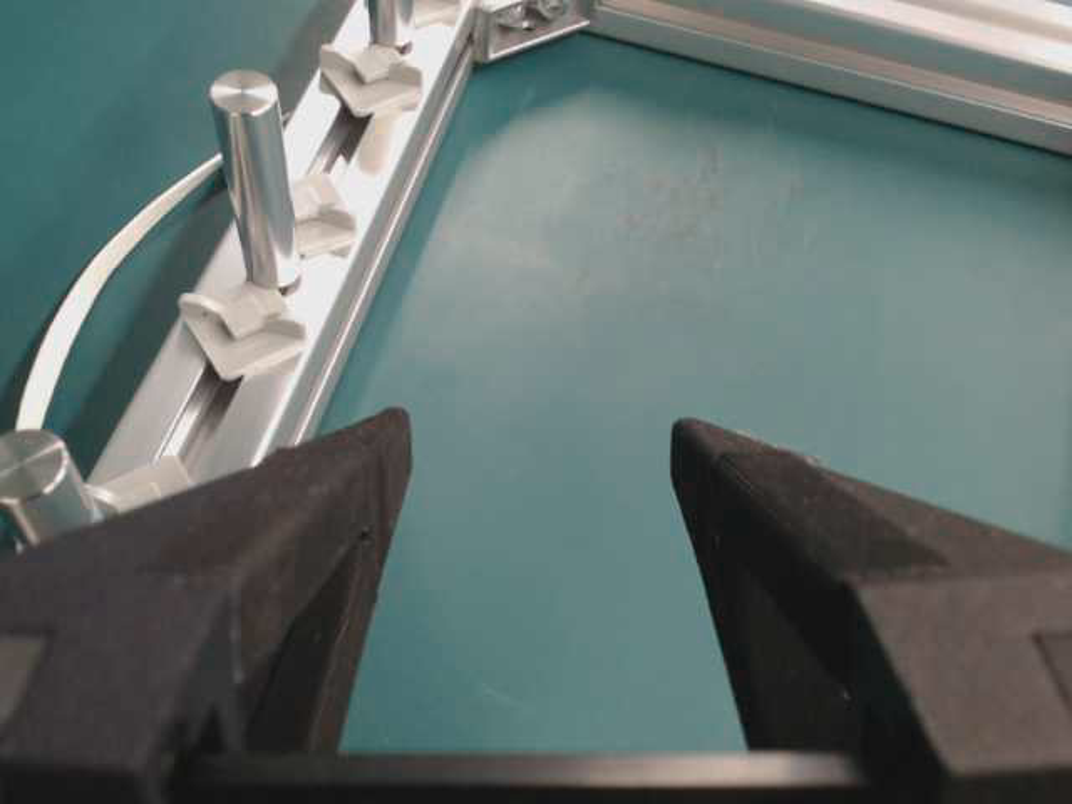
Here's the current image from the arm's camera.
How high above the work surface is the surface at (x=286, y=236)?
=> 4.6 cm
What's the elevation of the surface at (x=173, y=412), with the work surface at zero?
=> 3.2 cm
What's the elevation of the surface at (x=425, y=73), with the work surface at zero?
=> 3.1 cm
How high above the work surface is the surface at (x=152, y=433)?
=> 3.3 cm
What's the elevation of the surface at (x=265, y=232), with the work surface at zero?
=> 5.0 cm
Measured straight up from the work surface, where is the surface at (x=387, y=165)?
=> 3.1 cm
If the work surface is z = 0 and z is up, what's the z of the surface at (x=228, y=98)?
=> 8.3 cm
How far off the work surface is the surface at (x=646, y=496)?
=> 0.0 cm
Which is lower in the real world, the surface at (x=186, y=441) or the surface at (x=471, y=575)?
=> the surface at (x=471, y=575)
